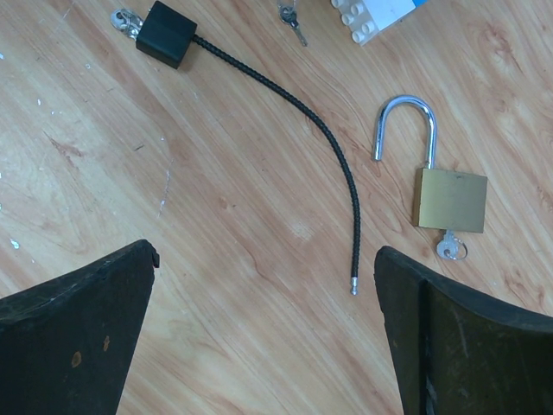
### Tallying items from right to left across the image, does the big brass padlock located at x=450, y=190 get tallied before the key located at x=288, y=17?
yes

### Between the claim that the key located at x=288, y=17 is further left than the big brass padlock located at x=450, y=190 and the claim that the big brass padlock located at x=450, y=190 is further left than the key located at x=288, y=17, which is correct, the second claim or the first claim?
the first claim

